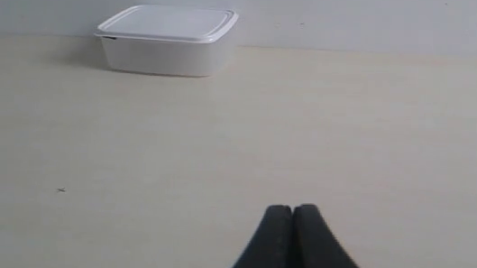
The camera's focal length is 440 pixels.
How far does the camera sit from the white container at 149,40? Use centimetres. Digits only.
60.2
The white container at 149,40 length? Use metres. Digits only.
0.186
